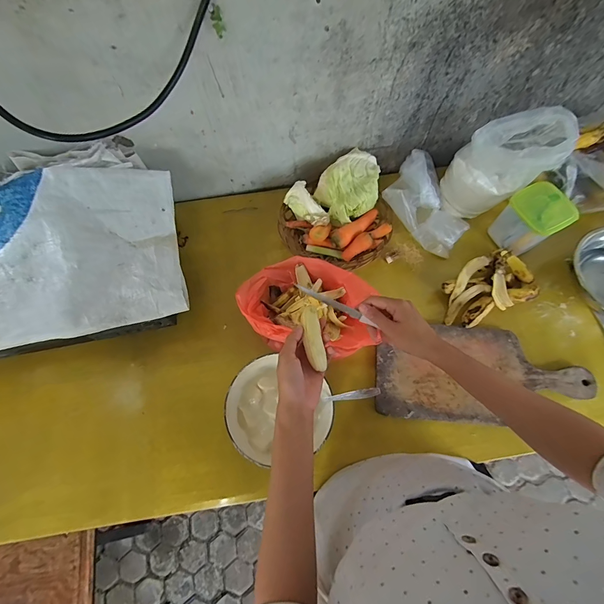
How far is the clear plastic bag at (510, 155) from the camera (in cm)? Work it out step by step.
Edges: (441, 197), (574, 114)
Real size ~ 28.9 cm
Apparent size = sqrt((574 - 441)**2 + (197 - 114)**2) = 157 px
Focal length ~ 330 px
Distance from the camera = focal length * real size / apparent size = 330 * 28.9 / 157 = 60.7 cm
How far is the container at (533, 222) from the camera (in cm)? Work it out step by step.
Edges: (492, 240), (565, 195)
Real size ~ 16.5 cm
Apparent size = sqrt((565 - 492)**2 + (240 - 195)**2) = 86 px
Distance from the camera = focal length * real size / apparent size = 330 * 16.5 / 86 = 63.3 cm
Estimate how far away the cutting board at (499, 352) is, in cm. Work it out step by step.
Edges: (375, 367), (596, 384)
Real size ~ 38.8 cm
Apparent size = sqrt((596 - 375)**2 + (384 - 367)**2) = 222 px
Distance from the camera = focal length * real size / apparent size = 330 * 38.8 / 222 = 57.7 cm
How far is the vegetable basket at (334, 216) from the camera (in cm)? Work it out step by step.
Edges: (352, 148), (351, 270)
Real size ~ 24.4 cm
Apparent size = sqrt((352 - 351)**2 + (270 - 148)**2) = 122 px
Distance from the camera = focal length * real size / apparent size = 330 * 24.4 / 122 = 66.0 cm
